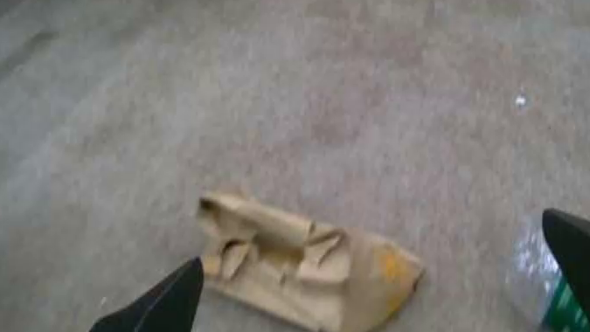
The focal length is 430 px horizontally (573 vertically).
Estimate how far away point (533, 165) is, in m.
0.404
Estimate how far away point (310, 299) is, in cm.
31.0
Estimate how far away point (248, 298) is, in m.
0.328
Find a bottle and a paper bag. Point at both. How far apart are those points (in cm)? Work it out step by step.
Bottle: at (547, 292), depth ≈ 27.7 cm
Paper bag: at (304, 271), depth ≈ 30.2 cm
Difference across the image ≈ 16.0 cm
Depth difference = 30.2 - 27.7 = 2.5 cm
Total distance = √(difference across the image² + depth difference²) = √(16.0² + 2.5²) = 16.2 cm
